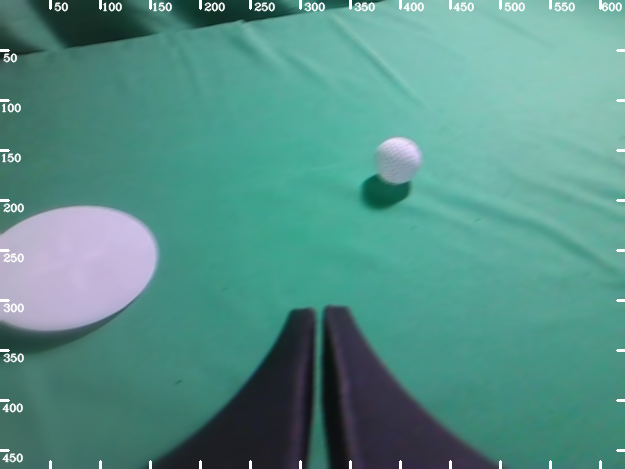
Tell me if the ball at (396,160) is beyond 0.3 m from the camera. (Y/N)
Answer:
Y.
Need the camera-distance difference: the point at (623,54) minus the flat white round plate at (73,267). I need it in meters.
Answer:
0.267
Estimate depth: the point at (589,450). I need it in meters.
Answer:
0.262
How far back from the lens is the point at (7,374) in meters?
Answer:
0.297
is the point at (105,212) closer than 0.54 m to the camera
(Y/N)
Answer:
Y.
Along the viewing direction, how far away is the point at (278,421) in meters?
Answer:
0.071
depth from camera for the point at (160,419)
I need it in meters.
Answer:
0.277
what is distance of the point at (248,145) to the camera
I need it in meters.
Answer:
0.475
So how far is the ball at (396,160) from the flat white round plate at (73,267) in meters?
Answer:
0.262
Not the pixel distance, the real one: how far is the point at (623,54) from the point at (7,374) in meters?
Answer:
0.733
